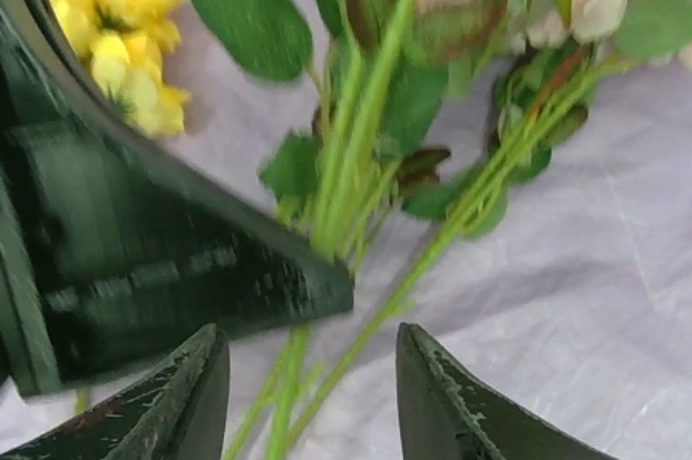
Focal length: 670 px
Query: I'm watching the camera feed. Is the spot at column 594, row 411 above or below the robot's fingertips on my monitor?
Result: In the shot, the spot at column 594, row 411 is below the robot's fingertips.
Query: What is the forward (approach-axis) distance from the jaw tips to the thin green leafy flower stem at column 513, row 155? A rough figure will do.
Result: 162 millimetres along the approach axis.
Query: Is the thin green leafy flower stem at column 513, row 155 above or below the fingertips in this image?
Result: In the image, the thin green leafy flower stem at column 513, row 155 is above the fingertips.
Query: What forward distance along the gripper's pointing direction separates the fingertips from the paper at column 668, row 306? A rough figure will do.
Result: The paper: 101 millimetres.
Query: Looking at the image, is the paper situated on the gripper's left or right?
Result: Right, judging by the image.
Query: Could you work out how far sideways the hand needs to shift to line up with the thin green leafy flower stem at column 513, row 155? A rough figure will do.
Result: Approximately 94 millimetres right.
